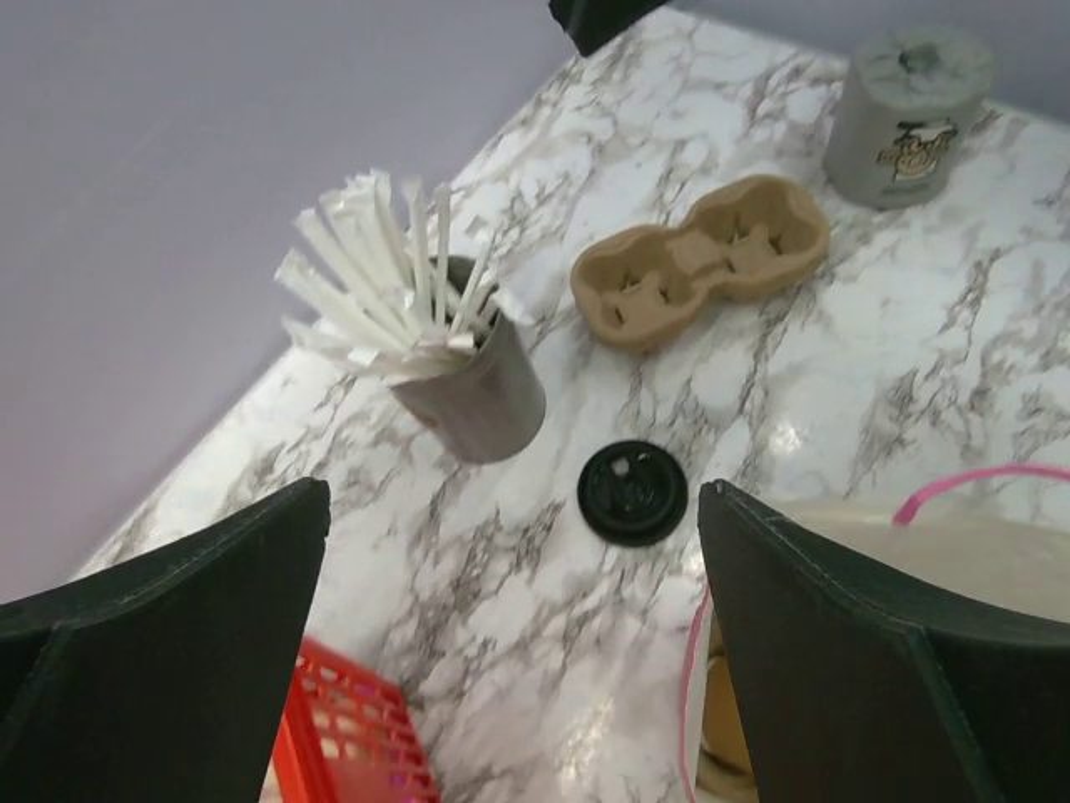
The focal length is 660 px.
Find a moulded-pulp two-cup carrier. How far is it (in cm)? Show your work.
Position in the image: (704, 258)
Endpoints: (582, 315), (816, 208)
Size in the image = √((816 - 582)² + (315 - 208)²) = 257 px
Real size ≈ 21.7 cm
Distance = focal length · real size / size in the image = 660 · 21.7 / 257 = 55.7 cm
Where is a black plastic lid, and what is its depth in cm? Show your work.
Position in the image: (631, 492)
Endpoints: (577, 494), (687, 494)
Size in the image = 687 - 577 = 110 px
Real size ≈ 8.8 cm
Distance = focal length · real size / size in the image = 660 · 8.8 / 110 = 52.8 cm
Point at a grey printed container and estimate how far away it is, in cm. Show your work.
Position in the image: (910, 111)
Endpoints: (841, 95), (964, 133)
Size in the image = √((964 - 841)² + (133 - 95)²) = 129 px
Real size ≈ 10.2 cm
Distance = focal length · real size / size in the image = 660 · 10.2 / 129 = 52.2 cm
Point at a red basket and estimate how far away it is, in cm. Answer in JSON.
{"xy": [353, 735], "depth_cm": 36.2}
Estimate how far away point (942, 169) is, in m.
0.56
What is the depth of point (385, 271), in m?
0.45
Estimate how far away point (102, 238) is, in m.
0.49
